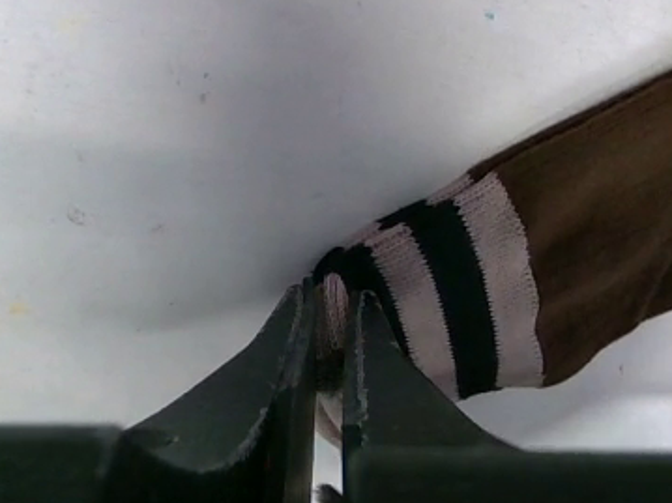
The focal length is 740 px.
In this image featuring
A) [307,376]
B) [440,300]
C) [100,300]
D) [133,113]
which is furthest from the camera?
[440,300]

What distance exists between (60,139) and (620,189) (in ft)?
0.397

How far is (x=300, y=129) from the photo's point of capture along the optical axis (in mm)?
134

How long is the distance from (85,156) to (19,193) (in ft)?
0.042

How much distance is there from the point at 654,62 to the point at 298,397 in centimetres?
11.1

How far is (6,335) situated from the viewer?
0.144 meters

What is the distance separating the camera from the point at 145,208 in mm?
135

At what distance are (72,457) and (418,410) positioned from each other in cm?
5.6

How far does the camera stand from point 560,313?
0.183 metres

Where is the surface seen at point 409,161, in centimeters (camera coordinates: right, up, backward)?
(1.5, 1.8, -14.8)

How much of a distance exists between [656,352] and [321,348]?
0.161m

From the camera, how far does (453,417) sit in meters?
0.083

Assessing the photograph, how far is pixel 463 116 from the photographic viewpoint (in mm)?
144

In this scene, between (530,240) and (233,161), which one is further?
(530,240)

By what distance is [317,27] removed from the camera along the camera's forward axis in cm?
12.2

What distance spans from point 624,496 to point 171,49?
0.337 ft

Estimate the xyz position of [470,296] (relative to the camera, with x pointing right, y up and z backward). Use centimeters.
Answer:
(3.1, -1.0, -16.7)

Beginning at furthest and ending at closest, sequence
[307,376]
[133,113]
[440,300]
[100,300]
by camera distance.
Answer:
[440,300]
[100,300]
[133,113]
[307,376]

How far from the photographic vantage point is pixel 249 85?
4.93 inches

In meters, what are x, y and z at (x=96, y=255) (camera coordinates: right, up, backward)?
(-0.045, -0.001, -0.138)

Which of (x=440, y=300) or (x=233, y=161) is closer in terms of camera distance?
(x=233, y=161)

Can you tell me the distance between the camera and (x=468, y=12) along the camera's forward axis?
129 millimetres
